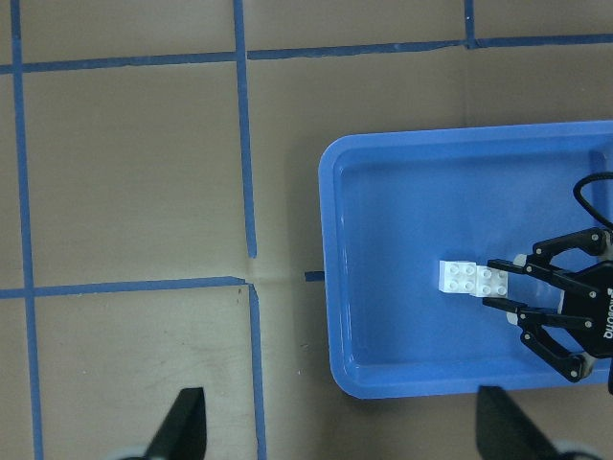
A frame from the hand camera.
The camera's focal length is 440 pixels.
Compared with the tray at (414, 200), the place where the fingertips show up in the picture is lower.
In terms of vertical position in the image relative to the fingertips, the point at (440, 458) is further down.
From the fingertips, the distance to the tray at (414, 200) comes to 341 mm.
